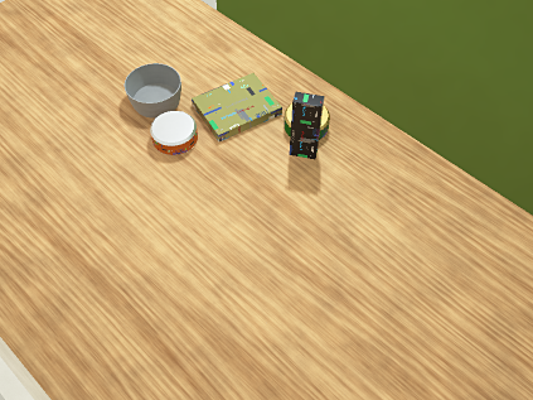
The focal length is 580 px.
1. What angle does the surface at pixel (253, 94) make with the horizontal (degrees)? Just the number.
0
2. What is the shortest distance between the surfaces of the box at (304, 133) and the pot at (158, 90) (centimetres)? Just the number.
23.4
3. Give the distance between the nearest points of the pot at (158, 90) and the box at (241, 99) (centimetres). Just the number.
2.2
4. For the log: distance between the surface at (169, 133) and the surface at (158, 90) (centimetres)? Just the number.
15.0
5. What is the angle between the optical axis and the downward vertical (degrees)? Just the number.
35
